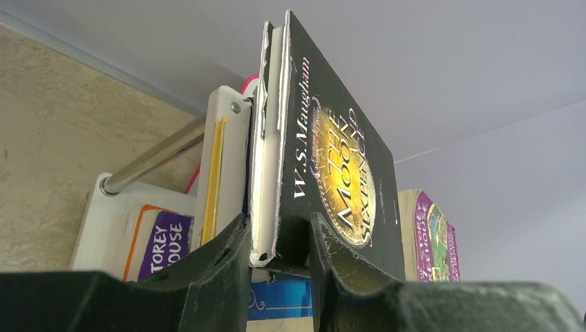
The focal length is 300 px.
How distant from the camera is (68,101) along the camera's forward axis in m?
0.482

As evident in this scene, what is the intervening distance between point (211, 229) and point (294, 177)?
0.310ft

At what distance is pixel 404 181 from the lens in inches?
39.64

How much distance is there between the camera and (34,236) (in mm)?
402

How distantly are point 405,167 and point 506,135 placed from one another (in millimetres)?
302

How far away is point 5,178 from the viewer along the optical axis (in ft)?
1.301

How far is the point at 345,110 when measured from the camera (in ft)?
0.715

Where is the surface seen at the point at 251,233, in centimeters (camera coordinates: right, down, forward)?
(-1.8, 2.5, 11.7)

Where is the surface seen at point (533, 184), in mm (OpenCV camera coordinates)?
(625, 41, 778)

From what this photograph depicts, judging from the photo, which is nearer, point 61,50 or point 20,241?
point 20,241

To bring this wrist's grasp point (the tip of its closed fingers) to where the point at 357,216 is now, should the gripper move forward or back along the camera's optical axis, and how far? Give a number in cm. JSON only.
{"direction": "forward", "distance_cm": 5.0}

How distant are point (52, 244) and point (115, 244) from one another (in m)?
0.108

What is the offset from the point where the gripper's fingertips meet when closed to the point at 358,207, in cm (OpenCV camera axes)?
(5.0, 0.1, 5.6)

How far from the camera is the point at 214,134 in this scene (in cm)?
24.3

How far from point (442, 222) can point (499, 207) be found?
501 millimetres

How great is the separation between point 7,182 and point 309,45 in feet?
1.519

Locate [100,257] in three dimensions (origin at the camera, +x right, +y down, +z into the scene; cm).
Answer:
(-26.7, 12.0, 39.9)

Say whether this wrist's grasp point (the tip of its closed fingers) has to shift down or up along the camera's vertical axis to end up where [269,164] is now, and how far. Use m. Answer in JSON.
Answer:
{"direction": "up", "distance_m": 0.027}

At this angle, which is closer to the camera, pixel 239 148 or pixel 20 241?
pixel 239 148

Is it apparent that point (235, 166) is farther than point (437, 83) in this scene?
No

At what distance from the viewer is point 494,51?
1.906 ft

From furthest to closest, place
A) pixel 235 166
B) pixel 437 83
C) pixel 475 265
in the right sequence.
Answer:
pixel 475 265, pixel 437 83, pixel 235 166

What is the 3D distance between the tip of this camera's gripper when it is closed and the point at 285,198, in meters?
0.024

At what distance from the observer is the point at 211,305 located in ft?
0.202

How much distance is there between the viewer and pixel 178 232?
1.259ft

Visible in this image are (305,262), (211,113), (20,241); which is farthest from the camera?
(20,241)

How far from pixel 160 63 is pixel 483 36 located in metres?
0.610
